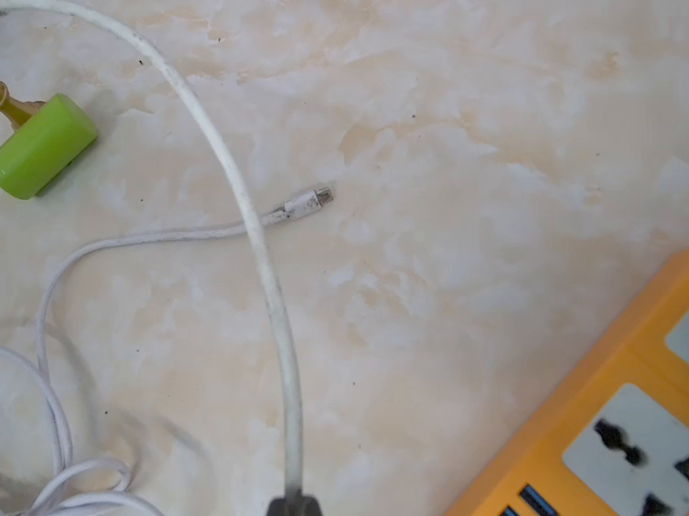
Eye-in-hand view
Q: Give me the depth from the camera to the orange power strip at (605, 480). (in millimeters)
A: 153 millimeters
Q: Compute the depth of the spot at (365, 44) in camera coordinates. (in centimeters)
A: 24.4 centimeters
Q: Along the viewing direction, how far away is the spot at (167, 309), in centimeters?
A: 22.6 centimeters
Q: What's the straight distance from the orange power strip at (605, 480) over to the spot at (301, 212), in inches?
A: 6.0 inches
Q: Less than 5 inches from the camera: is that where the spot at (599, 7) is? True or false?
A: false
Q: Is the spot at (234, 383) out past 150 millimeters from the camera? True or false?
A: true
